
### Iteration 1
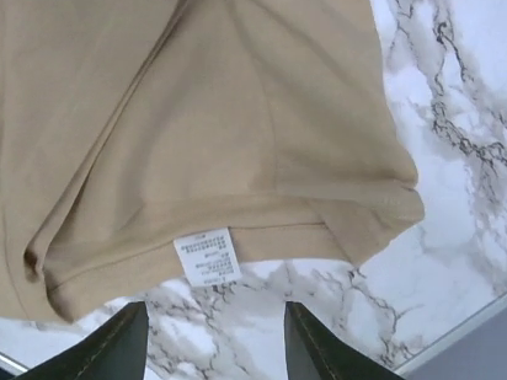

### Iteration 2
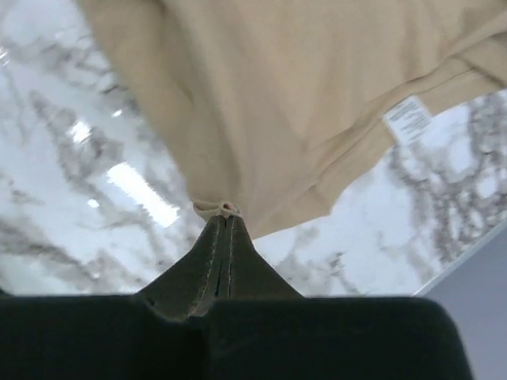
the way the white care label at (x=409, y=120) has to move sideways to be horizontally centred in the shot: left.
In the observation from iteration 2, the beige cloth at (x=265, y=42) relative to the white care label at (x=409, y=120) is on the left.
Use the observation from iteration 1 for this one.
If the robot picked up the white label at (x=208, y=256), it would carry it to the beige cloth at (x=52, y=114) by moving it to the left in the frame.
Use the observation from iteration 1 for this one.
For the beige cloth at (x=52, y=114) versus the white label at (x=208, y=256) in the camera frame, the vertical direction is up.
